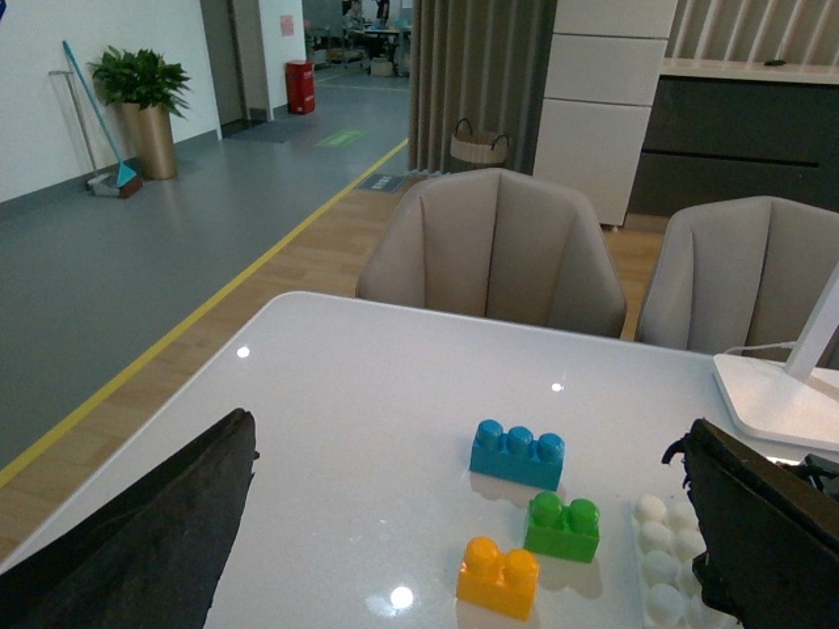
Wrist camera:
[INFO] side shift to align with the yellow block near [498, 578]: right 2.3 in
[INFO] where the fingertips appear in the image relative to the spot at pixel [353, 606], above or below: above
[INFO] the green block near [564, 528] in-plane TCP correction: right 4.8 in, down 12.8 in
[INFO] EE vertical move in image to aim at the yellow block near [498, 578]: down
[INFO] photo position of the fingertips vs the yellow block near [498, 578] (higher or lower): higher
